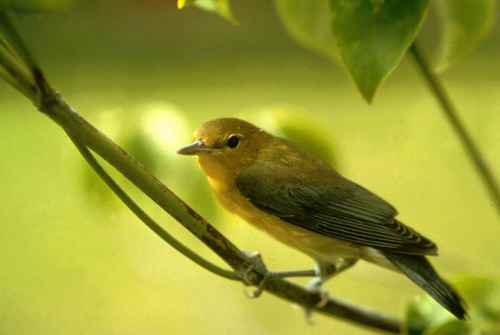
Say the depth of the perching bird at (x=310, y=205).
Answer: Looks like 14.1 inches.
